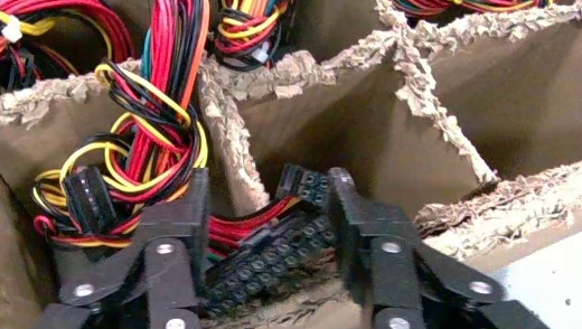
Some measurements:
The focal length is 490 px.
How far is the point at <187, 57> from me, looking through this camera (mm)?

163 mm.

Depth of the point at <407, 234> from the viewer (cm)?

Roughly 12.1 cm from the viewpoint.

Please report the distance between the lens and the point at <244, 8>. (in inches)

Roughly 7.4 in.

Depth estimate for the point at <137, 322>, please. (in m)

Maybe 0.101 m.

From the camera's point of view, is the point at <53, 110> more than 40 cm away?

no

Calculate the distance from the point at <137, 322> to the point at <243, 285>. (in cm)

Just about 5.3 cm.

